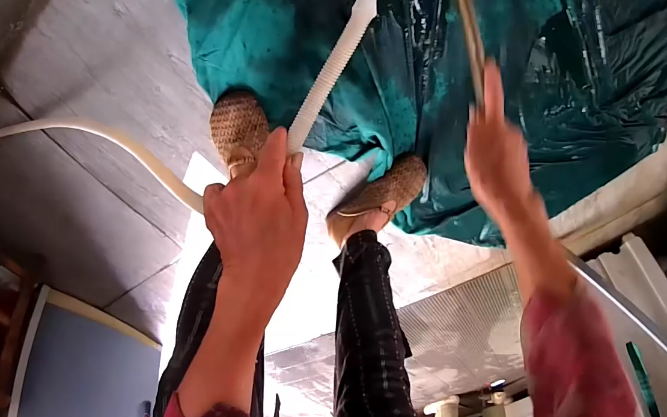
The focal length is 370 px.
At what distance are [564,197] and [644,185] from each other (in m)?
0.274

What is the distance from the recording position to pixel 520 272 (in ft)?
0.964

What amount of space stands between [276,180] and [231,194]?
0.118ft

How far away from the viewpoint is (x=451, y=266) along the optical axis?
2.864 ft

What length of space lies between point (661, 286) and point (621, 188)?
0.293 meters

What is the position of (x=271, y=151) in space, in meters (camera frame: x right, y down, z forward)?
(-0.049, -0.045, 0.287)

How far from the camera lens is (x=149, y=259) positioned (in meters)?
0.782

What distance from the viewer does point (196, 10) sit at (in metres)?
0.410

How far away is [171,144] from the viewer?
60.7 cm

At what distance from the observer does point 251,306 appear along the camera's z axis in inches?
10.01

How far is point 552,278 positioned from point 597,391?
115mm

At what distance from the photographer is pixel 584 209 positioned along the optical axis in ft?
2.515

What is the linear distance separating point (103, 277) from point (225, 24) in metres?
0.707

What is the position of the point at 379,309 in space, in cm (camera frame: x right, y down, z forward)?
(6.9, 15.2, 54.1)

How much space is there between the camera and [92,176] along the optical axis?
0.608 m

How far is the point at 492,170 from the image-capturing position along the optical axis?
33.6 cm

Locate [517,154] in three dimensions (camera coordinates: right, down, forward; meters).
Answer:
(0.182, -0.056, 0.334)

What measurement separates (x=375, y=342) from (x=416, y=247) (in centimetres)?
36.2
